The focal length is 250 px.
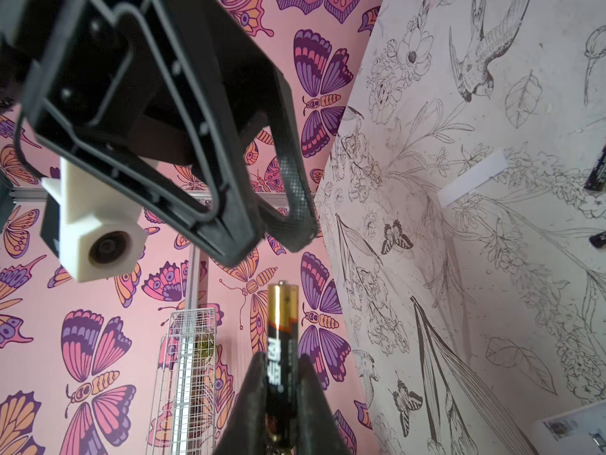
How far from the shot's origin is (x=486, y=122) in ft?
1.036

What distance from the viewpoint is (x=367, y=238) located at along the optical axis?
0.575m

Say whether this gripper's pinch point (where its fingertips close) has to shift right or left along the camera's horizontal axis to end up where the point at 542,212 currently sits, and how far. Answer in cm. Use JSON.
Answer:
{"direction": "right", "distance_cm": 23.6}

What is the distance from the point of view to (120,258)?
13.9 centimetres

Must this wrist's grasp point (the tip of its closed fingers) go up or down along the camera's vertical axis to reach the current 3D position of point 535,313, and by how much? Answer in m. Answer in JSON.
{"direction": "down", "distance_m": 0.030}

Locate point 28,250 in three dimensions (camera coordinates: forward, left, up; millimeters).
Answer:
(654, 773, -59)

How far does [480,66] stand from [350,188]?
0.350m

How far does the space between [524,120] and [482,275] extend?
0.162 m

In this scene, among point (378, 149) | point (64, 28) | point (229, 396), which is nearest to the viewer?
point (64, 28)

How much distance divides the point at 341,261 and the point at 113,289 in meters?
0.614

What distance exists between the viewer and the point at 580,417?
0.668 feet

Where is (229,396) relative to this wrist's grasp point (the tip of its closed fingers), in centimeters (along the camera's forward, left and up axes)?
(47.4, 15.9, -30.7)

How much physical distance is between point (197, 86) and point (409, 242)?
1.435 ft

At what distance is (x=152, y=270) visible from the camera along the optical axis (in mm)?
690

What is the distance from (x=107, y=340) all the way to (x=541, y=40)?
868mm

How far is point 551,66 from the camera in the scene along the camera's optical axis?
0.840ft

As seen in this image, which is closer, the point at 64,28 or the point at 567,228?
the point at 64,28

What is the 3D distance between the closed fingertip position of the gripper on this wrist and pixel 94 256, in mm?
112

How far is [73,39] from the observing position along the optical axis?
0.212ft

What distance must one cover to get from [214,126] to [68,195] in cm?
9.6

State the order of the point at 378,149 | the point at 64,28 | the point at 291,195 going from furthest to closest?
the point at 378,149 → the point at 291,195 → the point at 64,28

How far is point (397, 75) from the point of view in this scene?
467mm

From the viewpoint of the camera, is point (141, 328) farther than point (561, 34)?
Yes

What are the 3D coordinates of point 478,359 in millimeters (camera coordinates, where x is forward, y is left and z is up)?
(330, -211, -149)

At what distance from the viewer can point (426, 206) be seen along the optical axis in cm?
40.6

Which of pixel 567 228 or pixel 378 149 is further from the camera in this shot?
pixel 378 149

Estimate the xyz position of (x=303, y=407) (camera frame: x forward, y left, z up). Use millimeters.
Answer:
(70, 0, -45)
